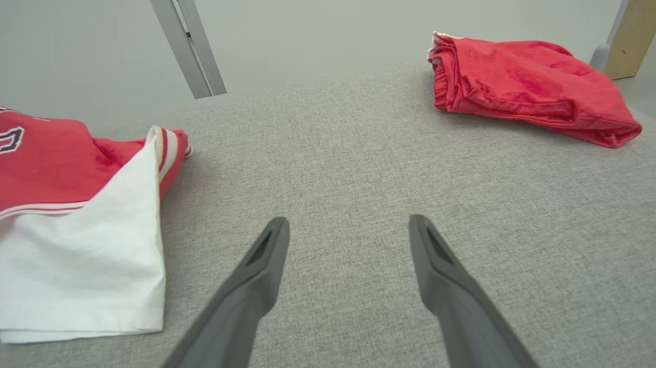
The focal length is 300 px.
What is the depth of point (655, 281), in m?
0.151
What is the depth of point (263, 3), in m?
0.596
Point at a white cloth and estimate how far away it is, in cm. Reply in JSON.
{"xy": [66, 280], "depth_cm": 17.4}
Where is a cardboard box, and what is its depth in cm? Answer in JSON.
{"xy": [646, 7], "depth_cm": 96.9}
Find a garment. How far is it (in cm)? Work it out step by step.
Location: (503, 80)
Opposite edges: (429, 61), (625, 105)
Size in the image = √((625 - 429)² + (105 - 61)²) = 201 px
Actual size ≈ 16.8 cm
Distance from the camera = focal length · actual size / size in the image = 300 · 16.8 / 201 = 25.1 cm
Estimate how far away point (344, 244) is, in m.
0.184
